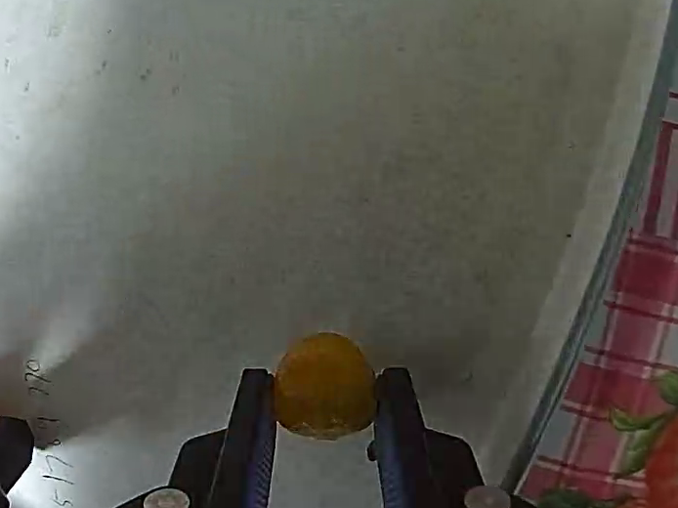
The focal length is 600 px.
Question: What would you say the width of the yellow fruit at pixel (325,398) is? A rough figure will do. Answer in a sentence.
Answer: I'd put it at 2 cm.

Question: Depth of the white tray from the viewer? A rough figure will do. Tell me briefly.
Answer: Roughly 13 cm.

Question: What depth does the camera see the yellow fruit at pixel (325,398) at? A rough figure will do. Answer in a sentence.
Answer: I'd estimate 11 cm.

